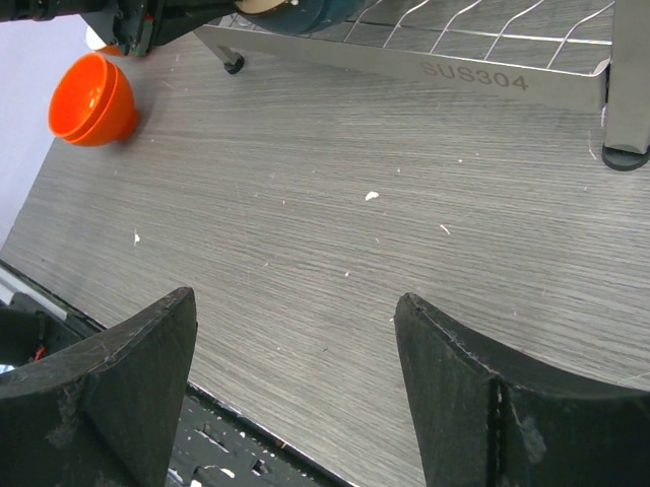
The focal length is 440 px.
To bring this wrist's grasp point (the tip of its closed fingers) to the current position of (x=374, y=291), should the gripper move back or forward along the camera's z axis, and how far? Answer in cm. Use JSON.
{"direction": "forward", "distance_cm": 16.2}

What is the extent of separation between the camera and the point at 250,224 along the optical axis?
0.391 metres

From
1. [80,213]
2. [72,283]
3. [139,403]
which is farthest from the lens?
[80,213]

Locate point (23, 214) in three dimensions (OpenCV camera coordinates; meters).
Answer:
(-0.457, -0.044, 0.640)

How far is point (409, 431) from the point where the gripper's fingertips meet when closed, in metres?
0.164

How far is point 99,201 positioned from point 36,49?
1.173 feet

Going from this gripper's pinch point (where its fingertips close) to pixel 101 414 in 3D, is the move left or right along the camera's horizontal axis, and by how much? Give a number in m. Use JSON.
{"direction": "left", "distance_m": 0.030}

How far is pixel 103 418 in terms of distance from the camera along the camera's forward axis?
78 millimetres

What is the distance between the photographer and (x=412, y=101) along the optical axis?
34.5 cm

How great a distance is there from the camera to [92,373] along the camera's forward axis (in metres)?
0.076

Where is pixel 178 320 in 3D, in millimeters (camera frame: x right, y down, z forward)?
(-43, 22, 125)

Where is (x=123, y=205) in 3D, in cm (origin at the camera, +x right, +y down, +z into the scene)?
(-23.9, -4.5, 50.9)

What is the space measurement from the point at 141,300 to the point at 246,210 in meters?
0.149

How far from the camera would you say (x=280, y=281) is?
35.4cm

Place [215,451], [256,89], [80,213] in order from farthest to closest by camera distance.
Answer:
[80,213], [256,89], [215,451]

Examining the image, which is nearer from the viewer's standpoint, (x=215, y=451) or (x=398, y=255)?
(x=398, y=255)

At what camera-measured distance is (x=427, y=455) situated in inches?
4.53

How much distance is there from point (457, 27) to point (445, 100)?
66 mm

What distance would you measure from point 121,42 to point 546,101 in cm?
26.1

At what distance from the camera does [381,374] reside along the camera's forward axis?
28.8 cm

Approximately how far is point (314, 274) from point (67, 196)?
435 millimetres

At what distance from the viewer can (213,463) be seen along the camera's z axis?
0.328 meters

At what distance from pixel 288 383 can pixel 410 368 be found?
0.684 ft

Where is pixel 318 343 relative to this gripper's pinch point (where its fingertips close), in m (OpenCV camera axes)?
(0.005, 0.053, 0.170)

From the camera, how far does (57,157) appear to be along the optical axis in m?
0.642

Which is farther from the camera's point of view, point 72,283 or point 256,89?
point 72,283

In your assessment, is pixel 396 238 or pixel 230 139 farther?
pixel 230 139
